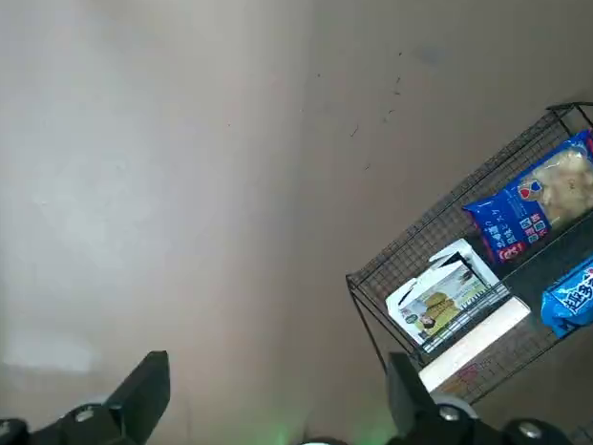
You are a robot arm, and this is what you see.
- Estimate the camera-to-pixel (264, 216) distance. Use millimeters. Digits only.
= 599
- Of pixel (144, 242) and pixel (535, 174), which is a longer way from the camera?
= pixel (144, 242)
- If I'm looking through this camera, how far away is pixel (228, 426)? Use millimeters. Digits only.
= 678
